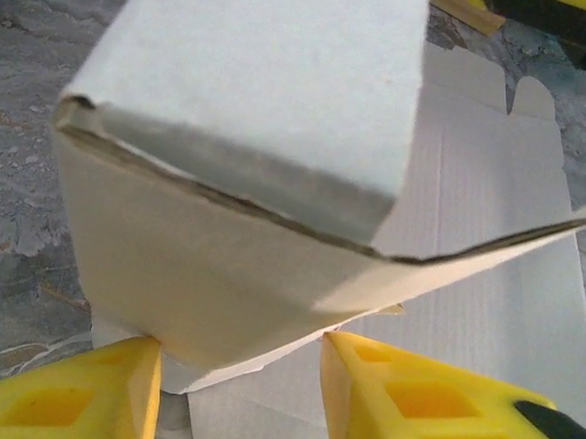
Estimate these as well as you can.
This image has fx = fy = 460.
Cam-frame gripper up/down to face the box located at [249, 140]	Up.
